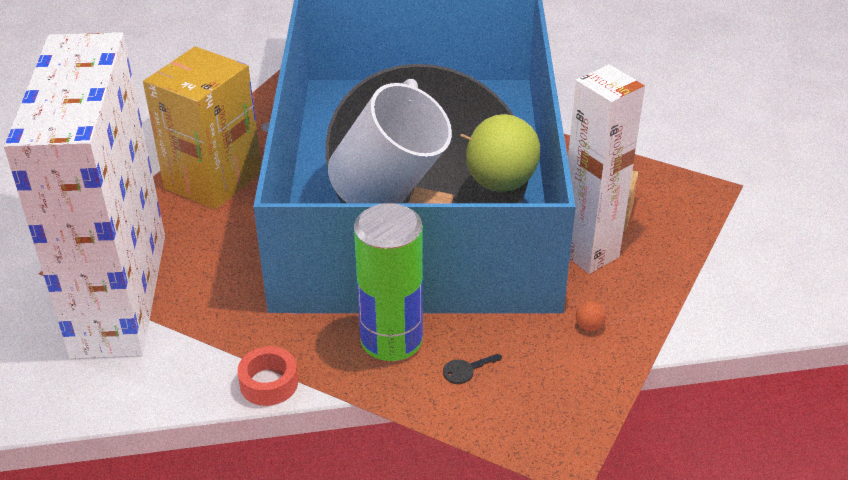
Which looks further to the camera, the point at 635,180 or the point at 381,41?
the point at 381,41

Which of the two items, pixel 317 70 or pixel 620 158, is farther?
pixel 317 70

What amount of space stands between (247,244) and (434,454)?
33.09 inches

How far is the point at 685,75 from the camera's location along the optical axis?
125.5 cm

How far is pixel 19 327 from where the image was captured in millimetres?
950

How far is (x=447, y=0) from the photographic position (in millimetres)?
1178

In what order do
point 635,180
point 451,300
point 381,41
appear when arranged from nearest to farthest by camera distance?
1. point 451,300
2. point 635,180
3. point 381,41

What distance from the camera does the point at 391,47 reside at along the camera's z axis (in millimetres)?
1216

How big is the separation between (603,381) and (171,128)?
1.523 feet

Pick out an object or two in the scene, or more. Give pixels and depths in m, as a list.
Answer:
- key (465, 368): 0.907 m

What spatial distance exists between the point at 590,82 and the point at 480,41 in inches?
13.22

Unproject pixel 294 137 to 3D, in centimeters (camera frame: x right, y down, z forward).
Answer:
(-13.2, -10.4, 111.2)

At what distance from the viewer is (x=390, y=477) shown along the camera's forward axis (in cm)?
174.2

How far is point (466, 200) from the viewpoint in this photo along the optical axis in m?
1.05

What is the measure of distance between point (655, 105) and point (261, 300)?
507mm

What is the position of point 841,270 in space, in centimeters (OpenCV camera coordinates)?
(38.3, 2.8, 100.3)

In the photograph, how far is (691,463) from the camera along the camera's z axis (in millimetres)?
1761

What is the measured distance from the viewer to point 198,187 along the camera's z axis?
3.488 feet
